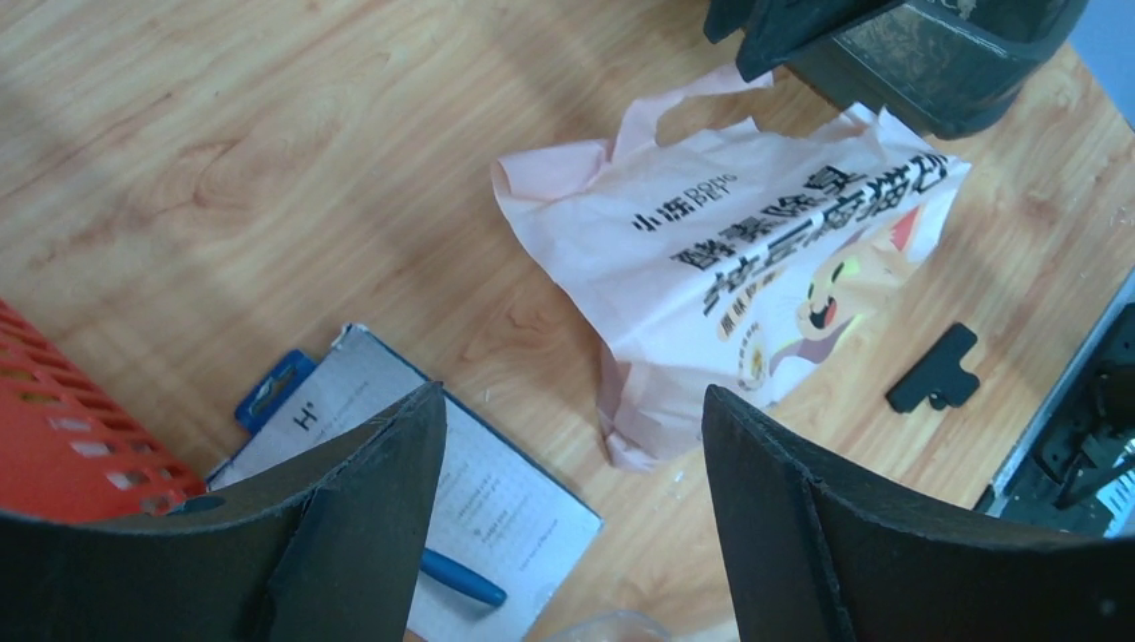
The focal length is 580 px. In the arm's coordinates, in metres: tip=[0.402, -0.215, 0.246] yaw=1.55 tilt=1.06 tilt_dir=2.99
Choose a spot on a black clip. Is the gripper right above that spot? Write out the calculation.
Black clip: at (936, 381)
Where the gripper would land: (488, 406)
Offset right in the image: about 0.355 m
Offset up in the image: about 0.025 m
Image right, in the arm's axes = (cos(yaw), sin(yaw)) = (cos(1.55), sin(1.55)) = (0.021, 1.000)
Image up, in the arm's axes = (-sin(yaw), cos(yaw)) = (-1.000, 0.021)
Move = offset right * image right + offset up * image up = 0.355 * (0.021, 1.000) + 0.025 * (-1.000, 0.021) = (-0.018, 0.356) m
Target = tip + move = (0.402, -0.215) + (-0.018, 0.356) = (0.384, 0.141) m
Distance to move = sqrt((-0.018)^2 + 0.356^2) = 0.356 m
Lined up (within 0.02 m)? 0.356 >= 0.02, so no
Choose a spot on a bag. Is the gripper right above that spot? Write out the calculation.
Bag: at (731, 241)
Where the gripper would land: (488, 406)
Offset right in the image: about 0.086 m
Offset up in the image: about 0.070 m
Image right, in the arm's axes = (cos(yaw), sin(yaw)) = (cos(1.55), sin(1.55)) = (0.021, 1.000)
Image up, in the arm's axes = (-sin(yaw), cos(yaw)) = (-1.000, 0.021)
Move = offset right * image right + offset up * image up = 0.086 * (0.021, 1.000) + 0.070 * (-1.000, 0.021) = (-0.068, 0.087) m
Target = tip + move = (0.402, -0.215) + (-0.068, 0.087) = (0.334, -0.128) m
Distance to move = sqrt((-0.068)^2 + 0.087^2) = 0.110 m
Lined up (within 0.02 m)? 0.110 >= 0.02, so no
